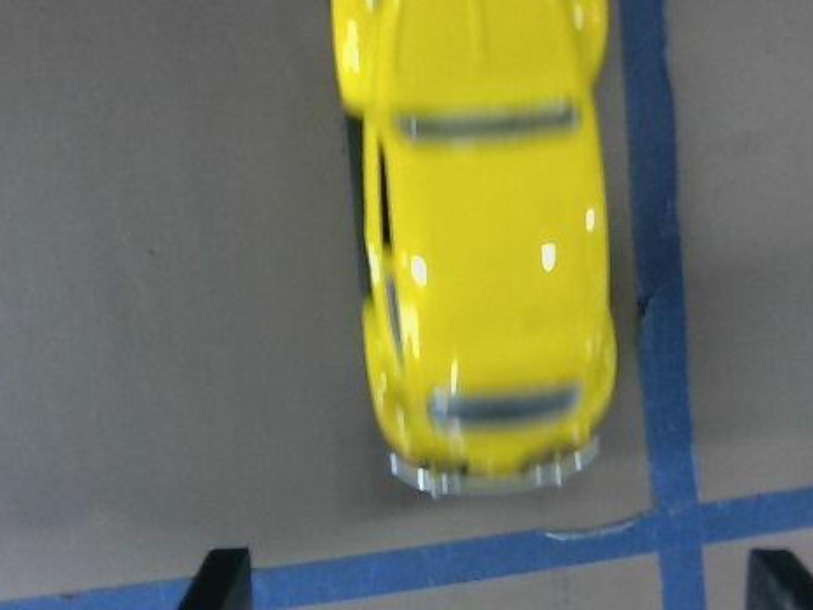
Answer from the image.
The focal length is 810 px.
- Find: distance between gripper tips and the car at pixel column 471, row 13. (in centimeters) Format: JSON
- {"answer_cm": 10.5}
